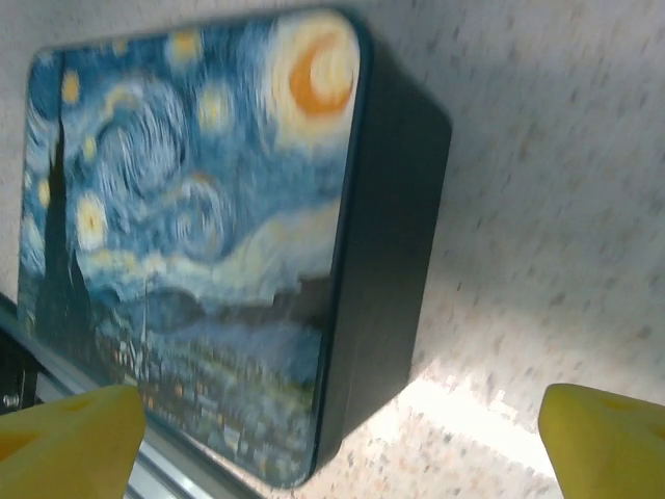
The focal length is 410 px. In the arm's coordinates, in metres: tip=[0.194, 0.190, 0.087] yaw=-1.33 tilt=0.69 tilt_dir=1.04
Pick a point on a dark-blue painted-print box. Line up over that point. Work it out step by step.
Dark-blue painted-print box: at (234, 179)
Spot straight below the gripper: (443, 339)
Offset right in the image ≈ -0.036 m
Offset up in the image ≈ 0.056 m
Image right, in the arm's axes = (cos(yaw), sin(yaw)) = (cos(-1.33), sin(-1.33)) = (0.238, -0.971)
Image up, in the arm's axes = (-sin(yaw), cos(yaw)) = (0.971, 0.238)
Move = offset right × image right + offset up × image up = -0.036 × (0.238, -0.971) + 0.056 × (0.971, 0.238) = (0.046, 0.048) m
New position = tip + move = (0.194, 0.190) + (0.046, 0.048) = (0.240, 0.238) m
Distance to move = √(0.046² + 0.048²) = 0.066 m
Lined up already (within 0.02 m)? 0.066 ≥ 0.02, so no
